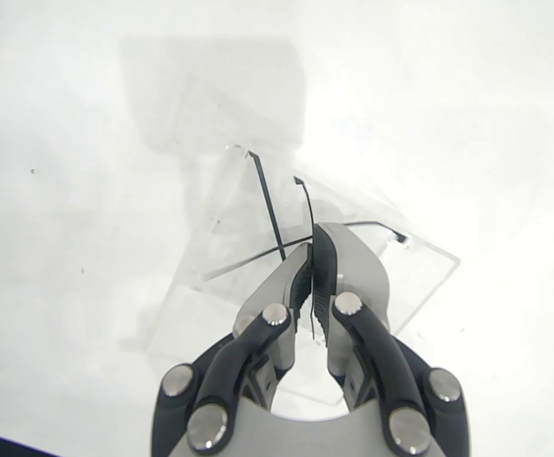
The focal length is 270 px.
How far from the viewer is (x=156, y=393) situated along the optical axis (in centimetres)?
18.4

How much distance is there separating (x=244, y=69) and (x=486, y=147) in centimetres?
11.4

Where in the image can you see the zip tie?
(309, 213)

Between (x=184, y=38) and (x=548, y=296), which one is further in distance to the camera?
(x=548, y=296)

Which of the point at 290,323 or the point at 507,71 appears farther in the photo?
the point at 507,71

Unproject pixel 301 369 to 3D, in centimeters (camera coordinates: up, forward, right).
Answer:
(-9.6, 17.3, 1.8)

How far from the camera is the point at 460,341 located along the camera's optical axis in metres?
0.159

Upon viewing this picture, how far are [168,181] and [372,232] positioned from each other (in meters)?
0.102

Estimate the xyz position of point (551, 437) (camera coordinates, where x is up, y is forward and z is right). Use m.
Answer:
(-0.183, 0.193, 0.240)

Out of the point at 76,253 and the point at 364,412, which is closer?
the point at 364,412

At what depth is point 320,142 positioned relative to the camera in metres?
0.119

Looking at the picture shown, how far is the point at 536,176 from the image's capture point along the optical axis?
0.384ft

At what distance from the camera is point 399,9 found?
9.9 cm

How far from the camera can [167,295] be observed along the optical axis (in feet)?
0.506

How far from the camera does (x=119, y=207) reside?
0.136 meters

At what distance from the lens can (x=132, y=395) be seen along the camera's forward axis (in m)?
0.185

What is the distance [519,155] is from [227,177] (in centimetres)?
14.0
